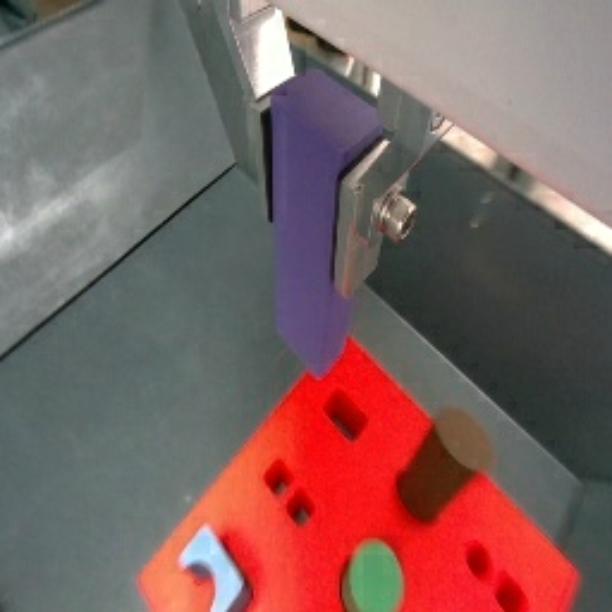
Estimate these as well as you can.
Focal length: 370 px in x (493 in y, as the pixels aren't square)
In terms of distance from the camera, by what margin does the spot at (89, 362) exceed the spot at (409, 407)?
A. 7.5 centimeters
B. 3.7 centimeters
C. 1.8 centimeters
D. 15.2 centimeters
A
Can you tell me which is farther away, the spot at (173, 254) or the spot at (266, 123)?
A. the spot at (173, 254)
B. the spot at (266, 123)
A
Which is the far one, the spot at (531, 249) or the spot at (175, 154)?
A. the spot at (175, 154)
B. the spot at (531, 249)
A
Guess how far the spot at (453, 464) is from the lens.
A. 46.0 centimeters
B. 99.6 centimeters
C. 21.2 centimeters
C
